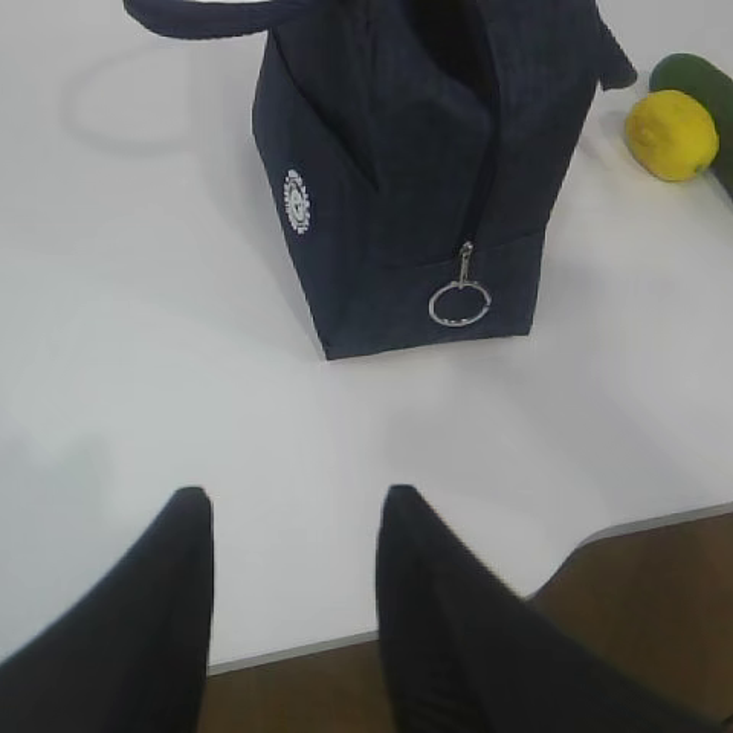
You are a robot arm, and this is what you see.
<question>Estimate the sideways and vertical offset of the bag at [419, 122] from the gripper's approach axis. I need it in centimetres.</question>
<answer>5.2 to the right; 4.6 up</answer>
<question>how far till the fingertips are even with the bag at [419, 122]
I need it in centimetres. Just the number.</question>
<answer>21.6</answer>
